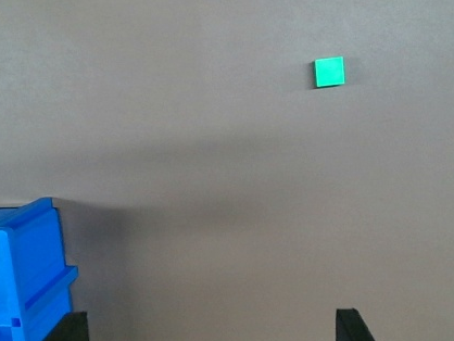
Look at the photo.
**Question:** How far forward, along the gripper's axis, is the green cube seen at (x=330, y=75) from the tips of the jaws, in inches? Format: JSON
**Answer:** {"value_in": 15.9}

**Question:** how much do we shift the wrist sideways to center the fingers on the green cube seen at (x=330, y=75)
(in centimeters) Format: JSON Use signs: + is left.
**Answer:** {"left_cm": -13.3}

